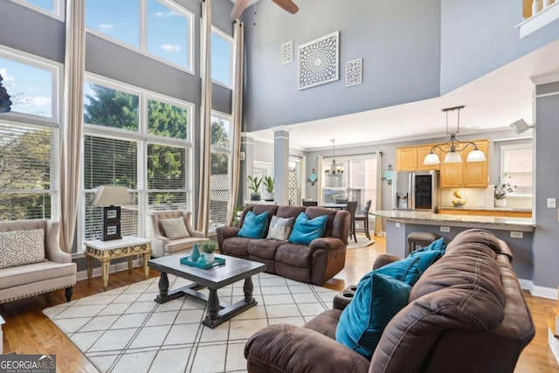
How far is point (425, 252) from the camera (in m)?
1.672
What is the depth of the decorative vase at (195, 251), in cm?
300.8
